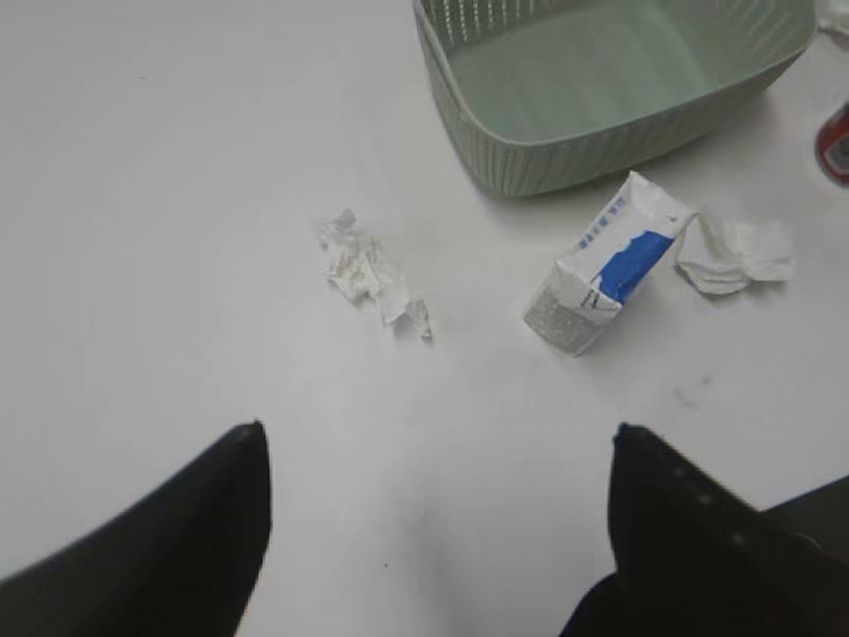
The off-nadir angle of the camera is 16 degrees.
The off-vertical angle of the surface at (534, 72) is 89 degrees.
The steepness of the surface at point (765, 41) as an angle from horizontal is 88 degrees.
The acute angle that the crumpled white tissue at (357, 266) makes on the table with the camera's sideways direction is 44 degrees.
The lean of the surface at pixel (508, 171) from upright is 9 degrees.
